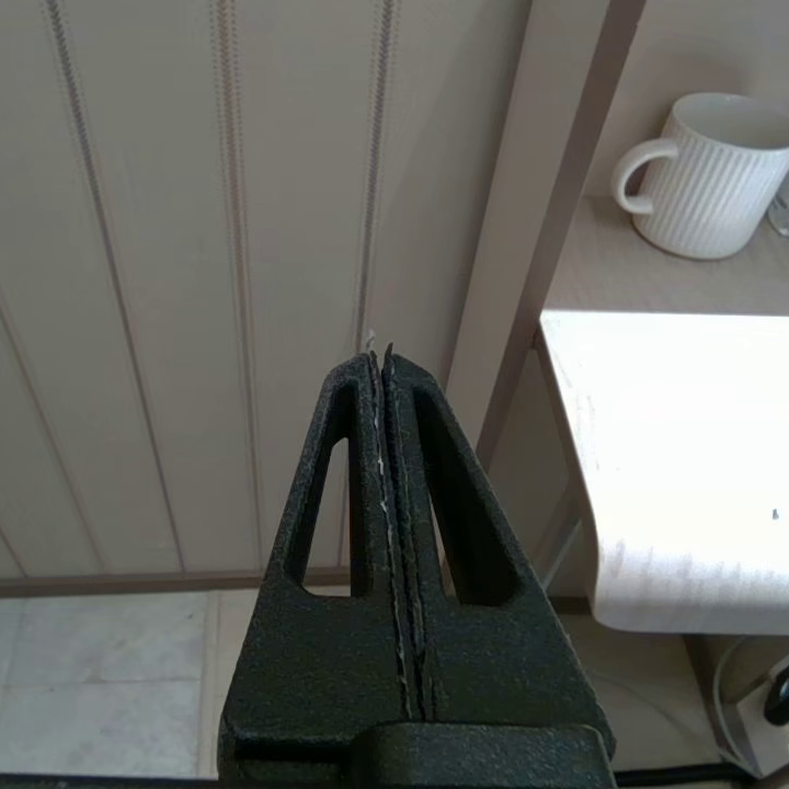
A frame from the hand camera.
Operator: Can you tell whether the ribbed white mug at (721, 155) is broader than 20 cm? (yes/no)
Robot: No.
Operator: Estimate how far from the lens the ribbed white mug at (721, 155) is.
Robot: Approx. 50.4 cm.
